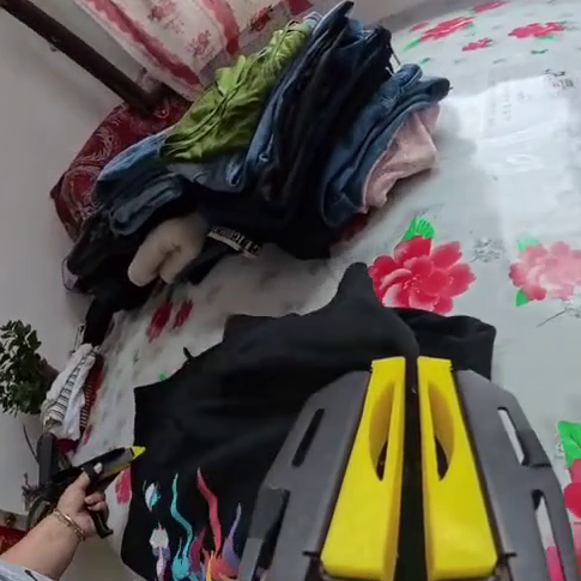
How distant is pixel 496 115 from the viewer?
1.694ft

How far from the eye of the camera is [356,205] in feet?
1.76

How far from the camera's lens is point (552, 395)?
0.23 meters

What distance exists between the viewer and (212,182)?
56.5 centimetres

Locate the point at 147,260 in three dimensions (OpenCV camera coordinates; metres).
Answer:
(-0.408, -0.095, 0.956)

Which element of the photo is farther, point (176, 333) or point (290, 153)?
point (176, 333)

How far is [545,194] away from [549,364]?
24.7cm

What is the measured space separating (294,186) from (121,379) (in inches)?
37.11

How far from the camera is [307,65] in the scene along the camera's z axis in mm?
491

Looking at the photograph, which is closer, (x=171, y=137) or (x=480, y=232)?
(x=480, y=232)

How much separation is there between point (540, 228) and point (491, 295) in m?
0.12

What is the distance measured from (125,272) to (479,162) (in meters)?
1.10

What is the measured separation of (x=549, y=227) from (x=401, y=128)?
32.1cm

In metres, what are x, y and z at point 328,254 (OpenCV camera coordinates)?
(0.062, -0.060, 0.564)

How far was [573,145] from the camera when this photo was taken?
0.37 metres

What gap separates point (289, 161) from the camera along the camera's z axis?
479 mm

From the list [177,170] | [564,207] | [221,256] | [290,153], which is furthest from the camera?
[221,256]

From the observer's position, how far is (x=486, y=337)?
11.08 inches

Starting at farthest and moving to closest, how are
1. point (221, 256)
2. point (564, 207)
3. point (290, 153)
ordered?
point (221, 256) > point (290, 153) > point (564, 207)

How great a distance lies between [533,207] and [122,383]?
1.20 metres

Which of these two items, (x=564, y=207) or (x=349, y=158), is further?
(x=349, y=158)

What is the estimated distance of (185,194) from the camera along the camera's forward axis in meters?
0.74

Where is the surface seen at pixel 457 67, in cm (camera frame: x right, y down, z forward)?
(37.7, -60.7, 72.5)
